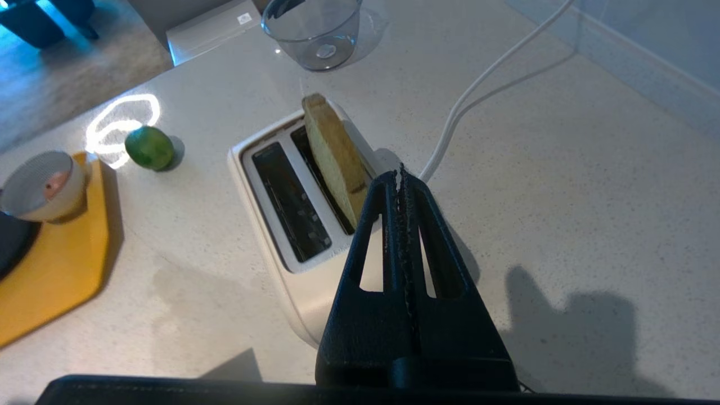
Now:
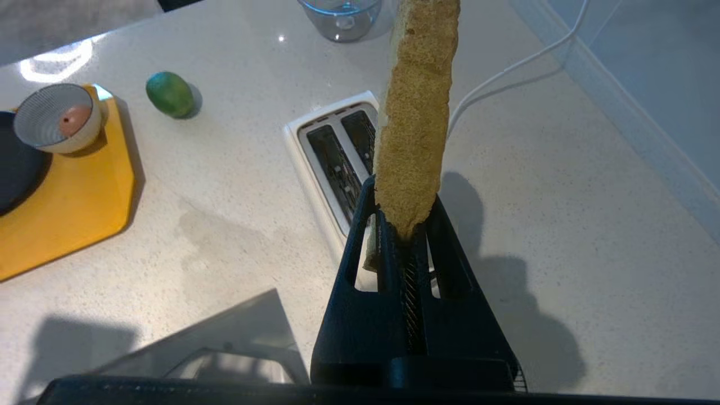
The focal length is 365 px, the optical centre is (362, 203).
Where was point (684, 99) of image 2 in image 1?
out of view
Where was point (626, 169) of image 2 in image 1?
[684, 151]
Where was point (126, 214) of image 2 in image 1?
[99, 277]
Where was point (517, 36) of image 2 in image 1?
[515, 29]
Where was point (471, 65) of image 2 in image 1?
[466, 68]
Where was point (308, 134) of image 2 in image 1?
[254, 156]
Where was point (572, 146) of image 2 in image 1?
[603, 135]
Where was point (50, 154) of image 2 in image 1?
[39, 223]
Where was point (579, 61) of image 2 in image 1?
[593, 38]
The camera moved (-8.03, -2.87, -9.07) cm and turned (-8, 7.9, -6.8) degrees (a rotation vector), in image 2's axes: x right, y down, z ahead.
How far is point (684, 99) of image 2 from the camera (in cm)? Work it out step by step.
In image 1: out of view, so can't triangulate
Estimated depth ≈ 49.9 cm
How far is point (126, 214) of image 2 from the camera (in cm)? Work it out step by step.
In image 1: (99, 277)
Lens distortion: small
With the camera's turn undone = (99, 277) rotated by (8, -7.9, 6.8) degrees = (13, 193)
Shift in x = 13 - 126 = -113 px
Pixels from centre = 13 - 362 = -349 px
Depth = (focal length × move right - pixels from centre × move ahead) / shift = (365 × (-8.03) - (-349) × (-9.07)) / (-113) = (-2930.95 - 3165.43) / (-113) = -6096.38 / (-113) = 54.0 cm
